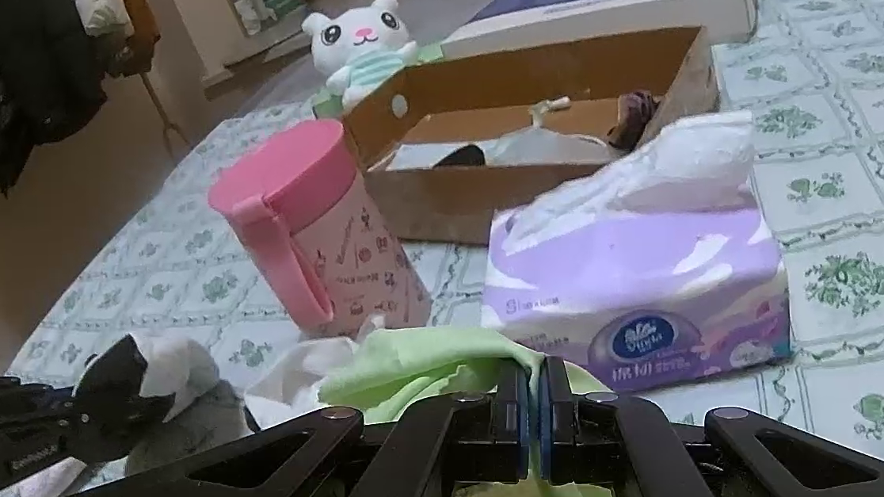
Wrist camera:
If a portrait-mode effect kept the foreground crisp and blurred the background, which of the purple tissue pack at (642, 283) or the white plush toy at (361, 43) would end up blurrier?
the white plush toy
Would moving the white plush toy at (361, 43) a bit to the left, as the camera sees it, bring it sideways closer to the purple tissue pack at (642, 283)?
no
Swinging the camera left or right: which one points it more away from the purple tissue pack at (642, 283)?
left
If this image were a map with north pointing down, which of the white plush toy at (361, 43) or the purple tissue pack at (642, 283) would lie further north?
the purple tissue pack
